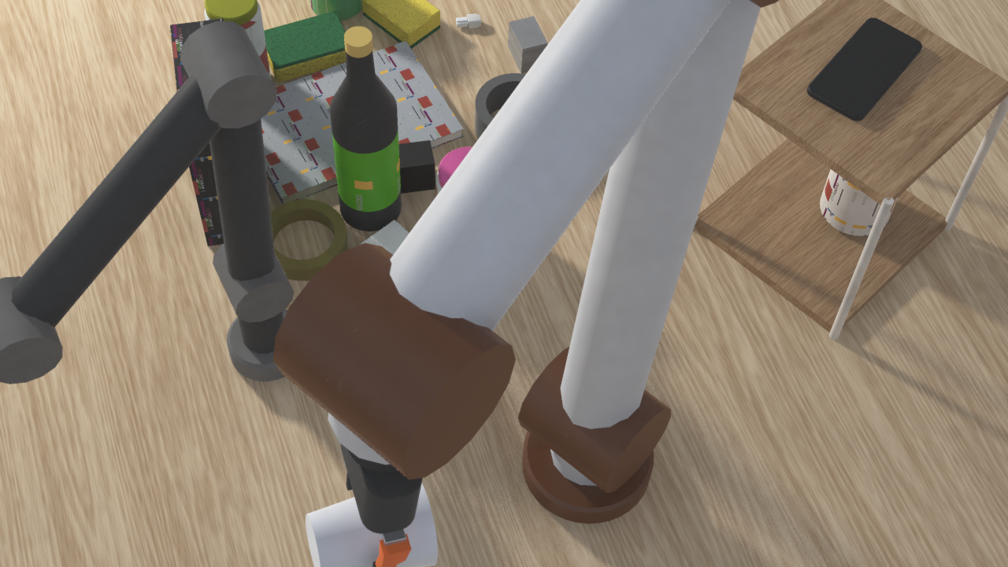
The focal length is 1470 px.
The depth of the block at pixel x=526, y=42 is 1.92 m.
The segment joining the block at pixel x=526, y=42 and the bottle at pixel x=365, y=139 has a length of 0.36 m.
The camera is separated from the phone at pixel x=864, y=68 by 1.60 m.
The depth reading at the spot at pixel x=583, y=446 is 1.48 m.
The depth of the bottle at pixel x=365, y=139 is 1.65 m.
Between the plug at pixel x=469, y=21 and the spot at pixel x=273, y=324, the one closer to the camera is the spot at pixel x=273, y=324.
